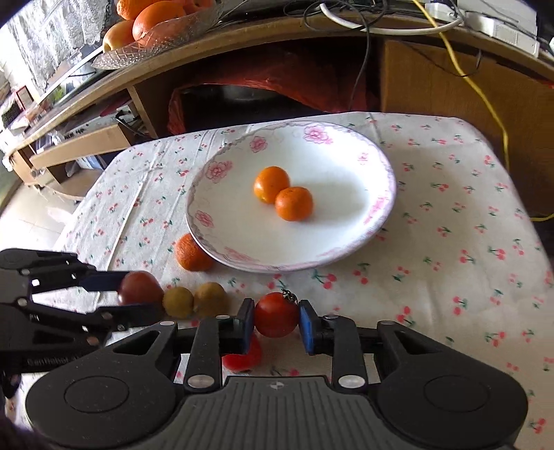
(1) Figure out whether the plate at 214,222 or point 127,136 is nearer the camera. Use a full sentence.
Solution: Between the plate at 214,222 and point 127,136, the nearer to the camera turns out to be the plate at 214,222.
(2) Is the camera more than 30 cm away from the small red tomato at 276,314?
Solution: no
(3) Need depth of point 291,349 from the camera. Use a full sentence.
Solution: From where the picture was taken, point 291,349 is about 16.2 cm away.
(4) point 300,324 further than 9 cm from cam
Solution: yes
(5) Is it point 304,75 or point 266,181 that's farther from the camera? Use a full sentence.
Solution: Checking point 304,75 against point 266,181, the farther from the camera turns out to be point 304,75.
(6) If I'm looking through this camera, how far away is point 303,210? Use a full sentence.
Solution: Point 303,210 lies at roughly 19.9 cm from the camera.
